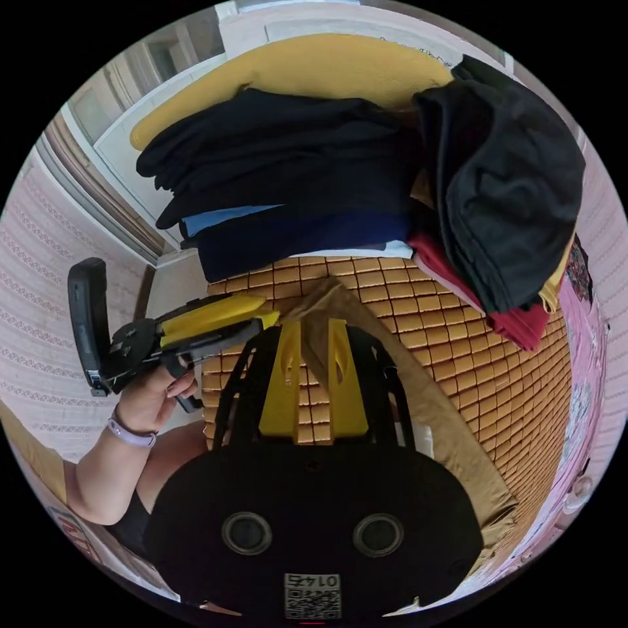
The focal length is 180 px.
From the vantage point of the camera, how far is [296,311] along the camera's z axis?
22.9 cm

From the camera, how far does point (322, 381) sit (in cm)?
19.8

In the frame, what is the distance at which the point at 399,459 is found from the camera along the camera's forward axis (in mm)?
43

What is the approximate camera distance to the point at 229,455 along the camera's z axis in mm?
45

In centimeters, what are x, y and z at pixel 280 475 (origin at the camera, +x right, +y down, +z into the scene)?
(-1.0, 4.4, 4.1)

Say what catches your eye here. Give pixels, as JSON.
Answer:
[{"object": "shirt", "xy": [444, 418]}, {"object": "yellow cushion", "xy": [307, 65]}]

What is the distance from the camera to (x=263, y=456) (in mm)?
46

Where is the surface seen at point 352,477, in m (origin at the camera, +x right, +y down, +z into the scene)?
(0.011, 0.044, 0.040)

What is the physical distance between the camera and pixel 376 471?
0.041 meters

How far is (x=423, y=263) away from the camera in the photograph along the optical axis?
0.201m

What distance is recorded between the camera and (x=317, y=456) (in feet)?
0.151
